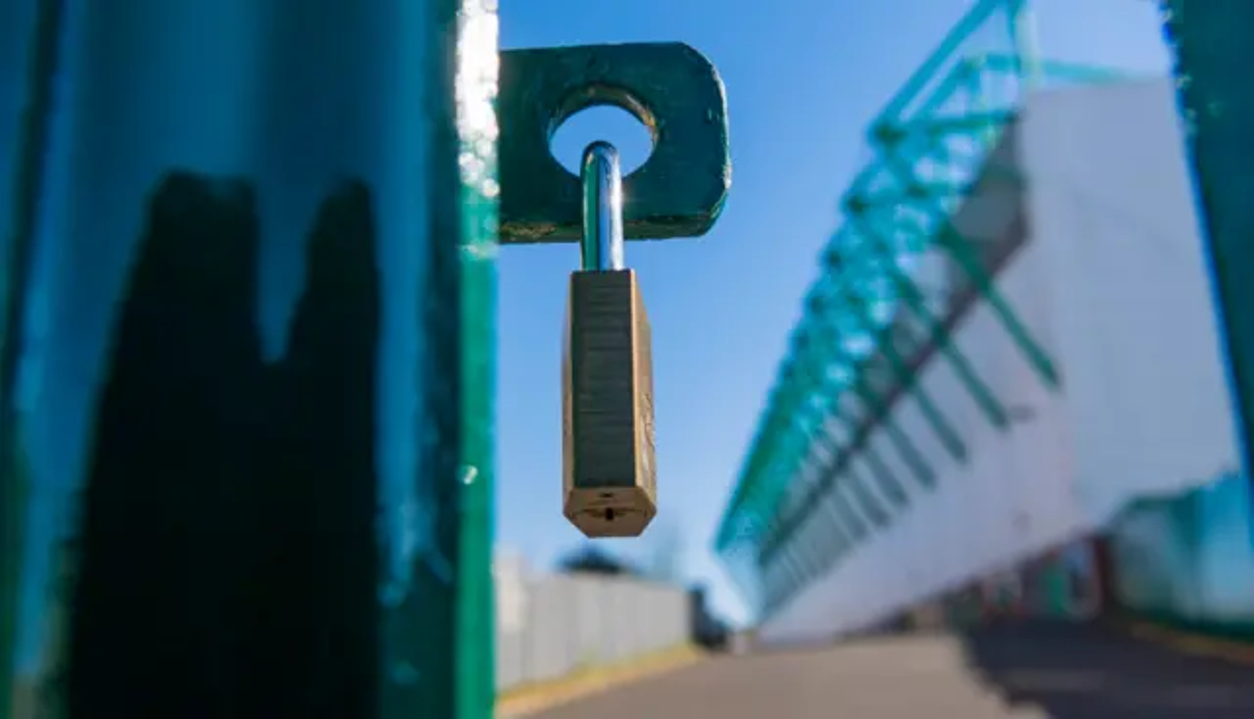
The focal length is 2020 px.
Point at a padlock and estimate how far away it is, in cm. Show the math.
Location: (606, 371)
Endpoints: (602, 143), (610, 535)
Size in pixels = √((610 − 602)² + (535 − 143)²) = 392 px
Actual size ≈ 7.1 cm
Depth = focal length × actual size ÷ size in pixels = 2020 × 7.1 ÷ 392 = 36.6 cm
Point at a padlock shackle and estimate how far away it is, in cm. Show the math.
Location: (602, 208)
Endpoints: (600, 142), (602, 269)
Size in pixels = √((602 − 600)² + (269 − 142)²) = 127 px
Actual size ≈ 2.5 cm
Depth = focal length × actual size ÷ size in pixels = 2020 × 2.5 ÷ 127 = 39.8 cm
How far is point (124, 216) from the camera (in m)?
0.335
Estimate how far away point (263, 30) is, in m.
0.345
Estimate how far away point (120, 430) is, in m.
0.330
